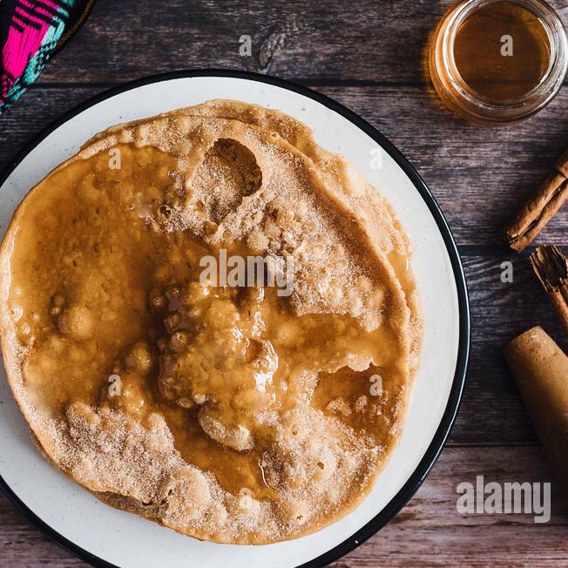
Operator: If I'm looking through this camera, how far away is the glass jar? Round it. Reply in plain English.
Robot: It's 44 centimetres away.
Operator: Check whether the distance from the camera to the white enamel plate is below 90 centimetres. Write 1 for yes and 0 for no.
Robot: 1
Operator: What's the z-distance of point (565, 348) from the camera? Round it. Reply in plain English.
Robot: 45 centimetres from the camera.
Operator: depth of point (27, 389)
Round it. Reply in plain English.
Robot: The depth is 39 centimetres.
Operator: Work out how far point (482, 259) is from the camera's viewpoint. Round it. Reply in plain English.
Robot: Point (482, 259) sits about 45 centimetres away.
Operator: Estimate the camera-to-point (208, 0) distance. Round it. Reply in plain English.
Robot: I'd estimate 45 centimetres.
